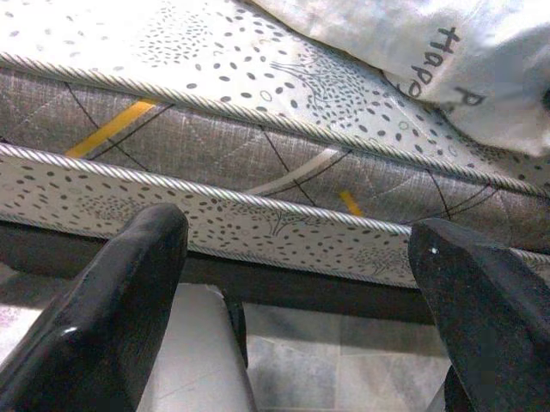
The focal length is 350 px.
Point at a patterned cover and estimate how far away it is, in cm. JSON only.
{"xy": [239, 60], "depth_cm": 27.9}
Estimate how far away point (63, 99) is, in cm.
23.5
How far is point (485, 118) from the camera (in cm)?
26.3
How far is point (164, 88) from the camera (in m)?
0.239
